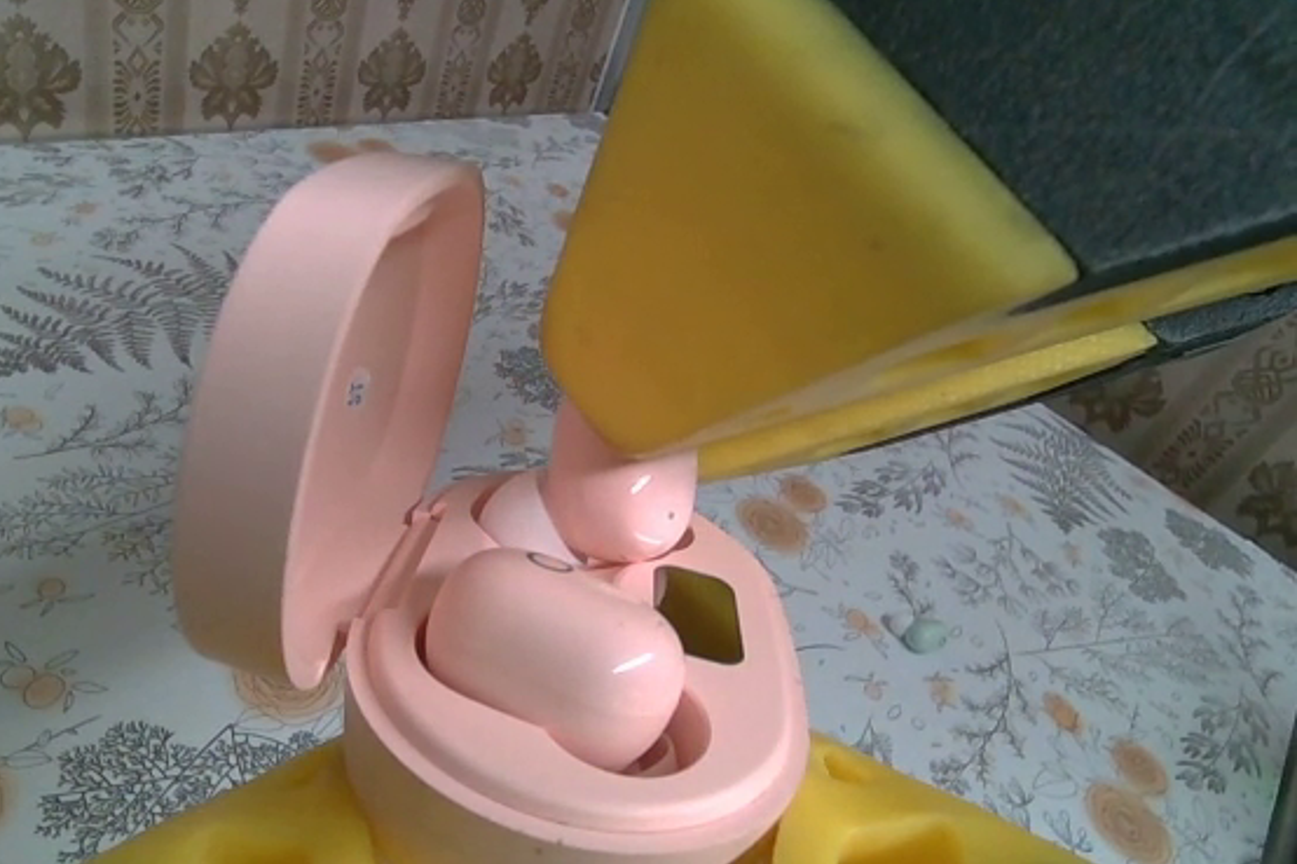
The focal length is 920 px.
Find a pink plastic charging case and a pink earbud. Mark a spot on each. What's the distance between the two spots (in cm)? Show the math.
Pink plastic charging case: at (291, 457), depth ≈ 7.5 cm
Pink earbud: at (544, 645), depth ≈ 7.2 cm
Gap across the image ≈ 2.5 cm
Depth gap = 7.5 - 7.2 = 0.3 cm
Distance = √(gap across the image² + depth gap²) = √(2.5² + 0.3²) = 2.5 cm
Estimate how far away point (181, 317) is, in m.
0.458
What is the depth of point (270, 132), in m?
0.644
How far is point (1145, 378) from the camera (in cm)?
69.9
